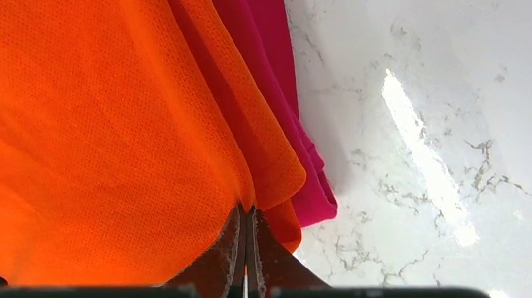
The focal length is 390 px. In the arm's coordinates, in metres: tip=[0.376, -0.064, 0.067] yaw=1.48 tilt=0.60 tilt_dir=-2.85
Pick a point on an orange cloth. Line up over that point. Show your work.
Orange cloth: at (95, 168)
Where the gripper would land: (274, 172)
Offset right in the image: about -0.079 m
Offset up in the image: about 0.008 m
Image right, in the arm's axes = (cos(yaw), sin(yaw)) = (cos(1.48), sin(1.48)) = (0.091, 0.996)
Image up, in the arm's axes = (-sin(yaw), cos(yaw)) = (-0.996, 0.091)
Move = offset right * image right + offset up * image up = -0.079 * (0.091, 0.996) + 0.008 * (-0.996, 0.091) = (-0.015, -0.078) m
New position = tip + move = (0.376, -0.064) + (-0.015, -0.078) = (0.361, -0.142) m
Distance to move = sqrt((-0.015)^2 + (-0.078)^2) = 0.079 m
Lined up before the move (within 0.02 m)? 0.079 >= 0.02, so no
